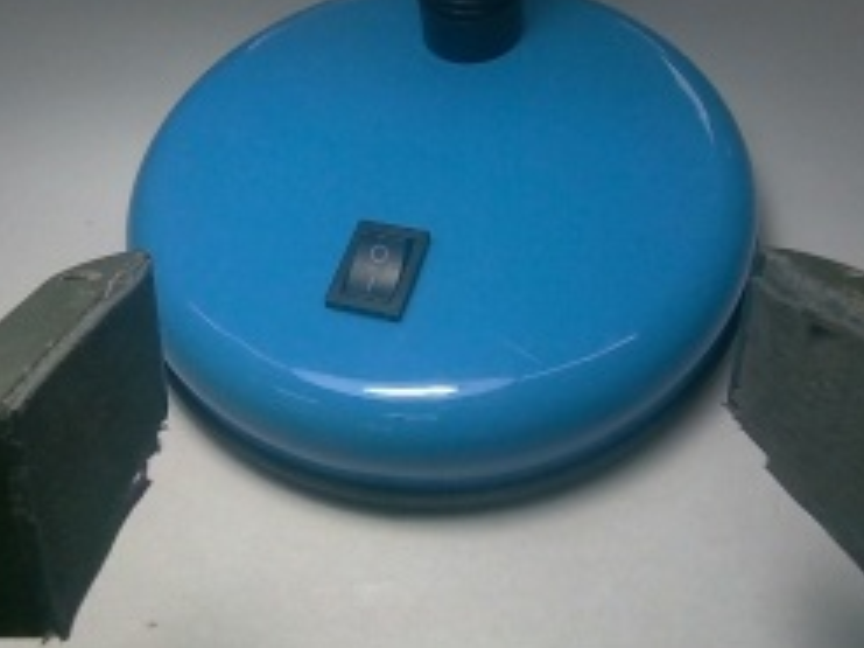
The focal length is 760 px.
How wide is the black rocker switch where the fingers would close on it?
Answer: 1.5 centimetres
